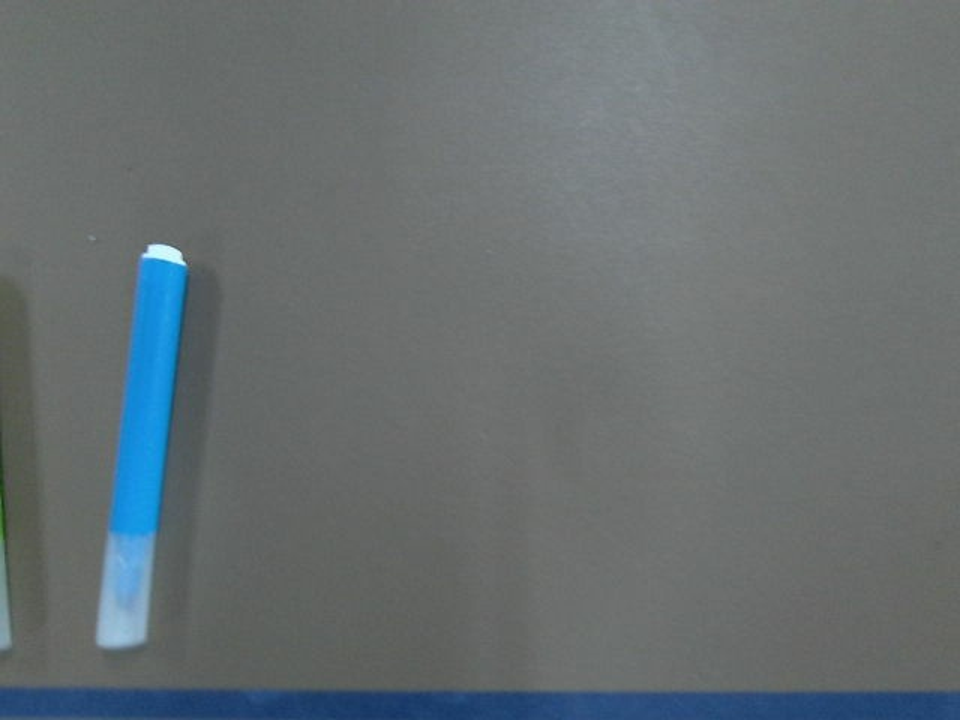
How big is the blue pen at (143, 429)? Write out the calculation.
Actual size ≈ 14.7 cm
Edge pixels: (119, 647), (165, 246)
Apparent size = √((165 − 119)² + (647 − 246)²) = 404 px
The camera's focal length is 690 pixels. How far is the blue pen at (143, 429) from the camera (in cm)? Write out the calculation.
Depth = focal length × actual size ÷ apparent size = 690 × 14.7 ÷ 404 = 25.1 cm
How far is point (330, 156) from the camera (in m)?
0.270
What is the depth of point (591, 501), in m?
0.253
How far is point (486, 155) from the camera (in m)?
0.269
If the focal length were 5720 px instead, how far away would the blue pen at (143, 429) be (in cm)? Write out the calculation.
Depth = focal length × actual size ÷ apparent size = 5720 × 14.7 ÷ 404 = 208.1 cm
